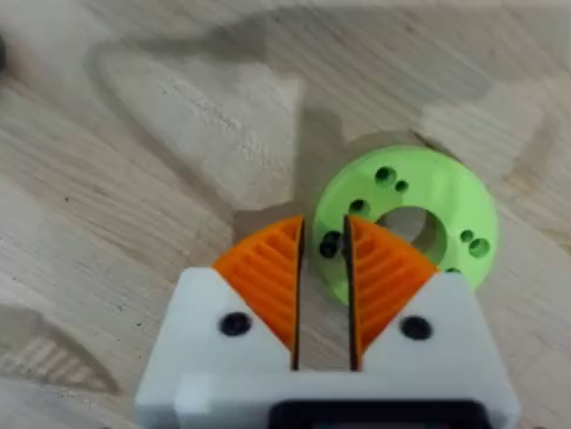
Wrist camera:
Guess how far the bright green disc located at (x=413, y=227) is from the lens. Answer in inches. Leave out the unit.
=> 8.7
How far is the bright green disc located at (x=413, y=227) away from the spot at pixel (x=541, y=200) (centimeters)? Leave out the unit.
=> 6.7
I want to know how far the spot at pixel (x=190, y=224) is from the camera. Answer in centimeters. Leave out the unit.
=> 22.4
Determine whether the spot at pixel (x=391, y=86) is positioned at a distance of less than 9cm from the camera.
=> no
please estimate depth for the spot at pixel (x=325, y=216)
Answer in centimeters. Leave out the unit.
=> 20.8
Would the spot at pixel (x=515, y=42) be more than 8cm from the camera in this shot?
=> yes
